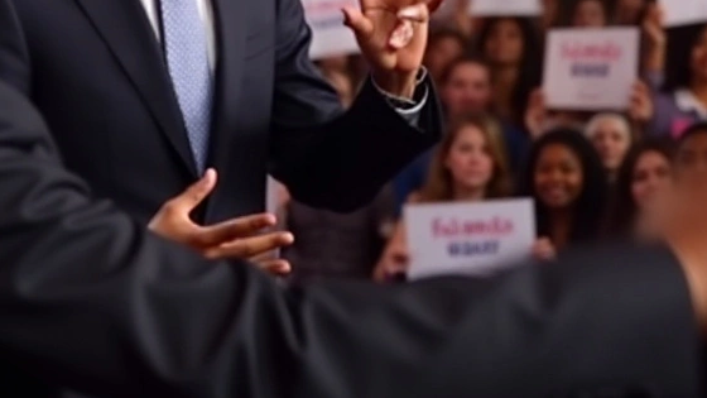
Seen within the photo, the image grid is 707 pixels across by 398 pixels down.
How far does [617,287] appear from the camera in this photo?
3.73 feet

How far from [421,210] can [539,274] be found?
134 inches

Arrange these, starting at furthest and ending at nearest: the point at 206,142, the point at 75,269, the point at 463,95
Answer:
the point at 463,95, the point at 206,142, the point at 75,269

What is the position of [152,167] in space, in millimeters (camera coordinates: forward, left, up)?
(1977, 238, 37)

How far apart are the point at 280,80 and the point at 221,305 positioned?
43.2 inches

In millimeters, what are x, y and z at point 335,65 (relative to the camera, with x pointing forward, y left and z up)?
(6070, 65, 483)

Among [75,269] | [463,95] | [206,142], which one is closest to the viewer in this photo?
[75,269]

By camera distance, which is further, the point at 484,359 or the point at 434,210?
the point at 434,210

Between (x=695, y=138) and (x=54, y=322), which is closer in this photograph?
(x=54, y=322)

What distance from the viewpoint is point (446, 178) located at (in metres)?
4.94

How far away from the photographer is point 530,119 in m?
5.89

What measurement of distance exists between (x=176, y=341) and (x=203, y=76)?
100 cm

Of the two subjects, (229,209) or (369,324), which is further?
(229,209)

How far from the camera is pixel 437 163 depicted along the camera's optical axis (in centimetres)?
496

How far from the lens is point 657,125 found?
550 centimetres

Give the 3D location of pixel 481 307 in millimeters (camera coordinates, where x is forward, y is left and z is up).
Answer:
(1109, -82, -70)

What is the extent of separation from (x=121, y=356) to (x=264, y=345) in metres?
0.09

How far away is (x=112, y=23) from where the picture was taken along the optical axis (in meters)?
1.97

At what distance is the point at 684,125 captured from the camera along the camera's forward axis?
5373mm

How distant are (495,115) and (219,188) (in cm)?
381

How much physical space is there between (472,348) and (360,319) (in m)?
0.07

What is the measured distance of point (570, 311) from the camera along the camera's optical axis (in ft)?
3.68

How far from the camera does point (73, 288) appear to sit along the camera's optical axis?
106 cm
